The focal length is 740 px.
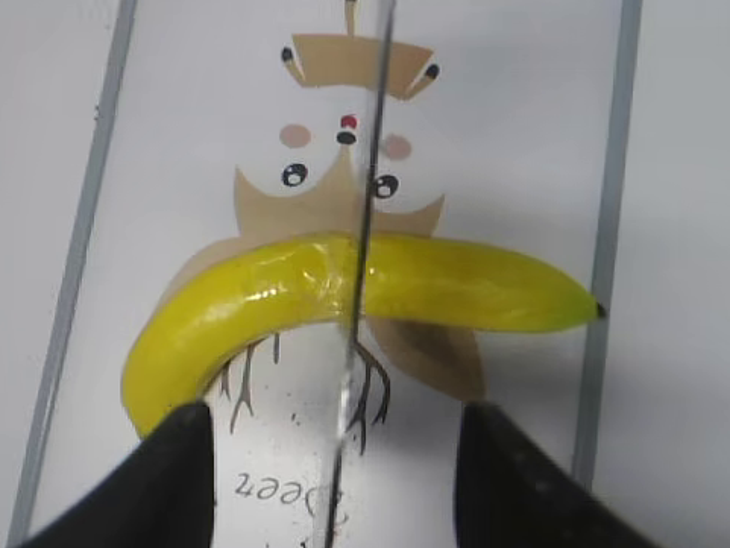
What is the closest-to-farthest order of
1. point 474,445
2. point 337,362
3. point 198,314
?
point 474,445 < point 198,314 < point 337,362

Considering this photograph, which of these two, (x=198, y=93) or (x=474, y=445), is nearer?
(x=474, y=445)

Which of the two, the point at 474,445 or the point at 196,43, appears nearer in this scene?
the point at 474,445

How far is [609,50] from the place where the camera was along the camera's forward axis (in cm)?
30.2

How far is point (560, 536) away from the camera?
0.271 feet

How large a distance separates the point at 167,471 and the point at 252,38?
247mm

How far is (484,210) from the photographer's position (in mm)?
299

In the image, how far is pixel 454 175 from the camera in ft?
0.984

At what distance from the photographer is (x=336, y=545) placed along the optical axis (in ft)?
0.965

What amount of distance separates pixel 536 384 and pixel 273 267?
0.111 m

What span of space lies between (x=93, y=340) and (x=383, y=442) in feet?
0.413

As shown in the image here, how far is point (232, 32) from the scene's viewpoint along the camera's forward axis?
0.308m

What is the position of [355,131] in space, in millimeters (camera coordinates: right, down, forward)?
(-4, -58, 303)

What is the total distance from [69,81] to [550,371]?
233 mm

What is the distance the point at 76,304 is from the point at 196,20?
12.9 centimetres

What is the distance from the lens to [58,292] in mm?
307

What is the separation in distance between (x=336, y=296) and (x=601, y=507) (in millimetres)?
181

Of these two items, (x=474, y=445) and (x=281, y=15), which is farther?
(x=281, y=15)

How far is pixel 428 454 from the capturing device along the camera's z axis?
294 millimetres

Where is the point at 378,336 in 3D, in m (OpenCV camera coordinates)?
(0.005, 0.025, 0.297)

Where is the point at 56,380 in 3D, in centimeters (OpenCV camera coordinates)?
(-12.8, 4.4, 30.4)

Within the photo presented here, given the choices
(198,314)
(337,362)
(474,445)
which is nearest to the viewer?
(474,445)

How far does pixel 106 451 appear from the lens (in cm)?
30.0
